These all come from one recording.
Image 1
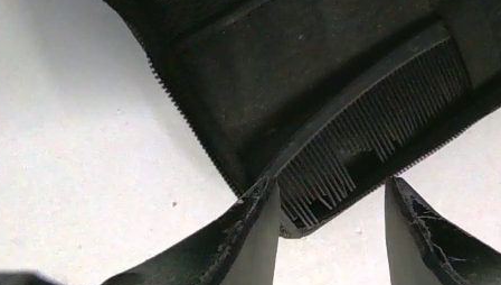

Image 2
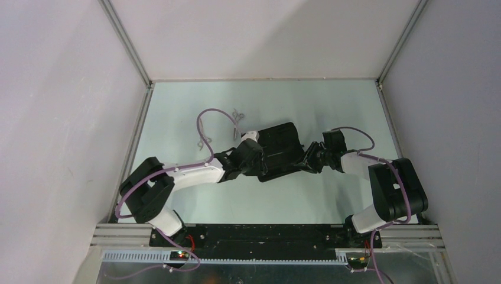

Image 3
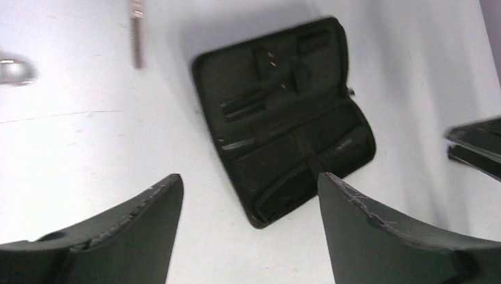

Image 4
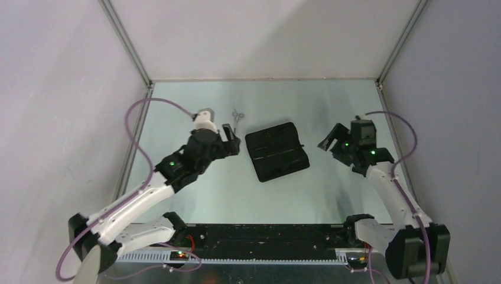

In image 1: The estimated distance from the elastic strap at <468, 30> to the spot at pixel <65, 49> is 5.7 inches.
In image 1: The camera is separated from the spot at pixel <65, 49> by 6.4 inches.
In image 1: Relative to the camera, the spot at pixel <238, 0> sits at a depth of 6.4 inches.
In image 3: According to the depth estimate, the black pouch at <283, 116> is 14.9 inches from the camera.
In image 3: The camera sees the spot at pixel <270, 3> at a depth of 16.3 inches.
